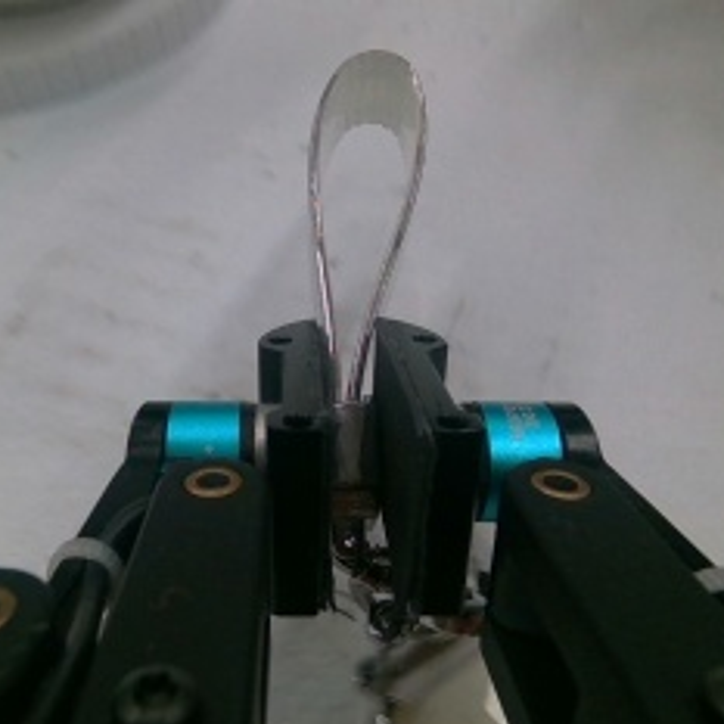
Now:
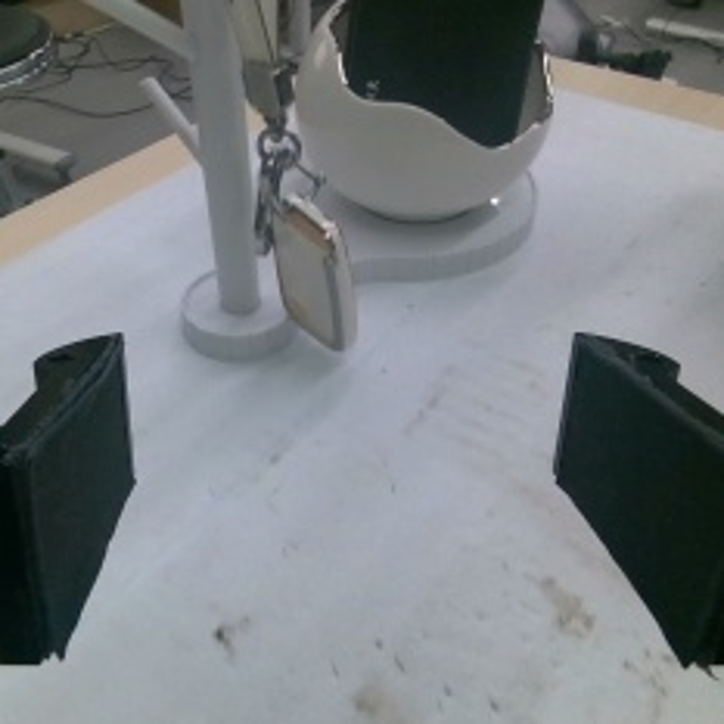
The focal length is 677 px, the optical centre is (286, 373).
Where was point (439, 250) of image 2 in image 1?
[51, 47]
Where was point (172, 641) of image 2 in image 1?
out of view
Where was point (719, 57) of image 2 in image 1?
out of view
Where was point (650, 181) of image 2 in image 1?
out of view
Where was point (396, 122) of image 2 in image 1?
out of view
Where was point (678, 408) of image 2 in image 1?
on the gripper
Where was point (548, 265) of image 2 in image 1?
[248, 48]
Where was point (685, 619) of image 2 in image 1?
on the gripper
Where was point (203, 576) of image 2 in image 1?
out of view
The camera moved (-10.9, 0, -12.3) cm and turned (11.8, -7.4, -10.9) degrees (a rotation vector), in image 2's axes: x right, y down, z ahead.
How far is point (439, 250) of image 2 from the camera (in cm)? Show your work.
In image 1: (51, 47)
Lens distortion: small
Corrected for the turn = (51, 47) rotated by (-11.8, 7.4, 10.9) degrees = (205, 186)
Disparity in x = 205 - 439 = -234 px
Pixels from centre = 205 - 286 = -81 px
Depth = (focal length * move right - pixels from centre * move ahead) / disparity = (677 * (-10.9) - (-81) * (-12.3)) / (-234) = (-7379.3 - 996.3) / (-234) = -8375.6 / (-234) = 35.8 cm
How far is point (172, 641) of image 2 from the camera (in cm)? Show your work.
In image 1: out of view, so can't triangulate
Depth: about 22.4 cm
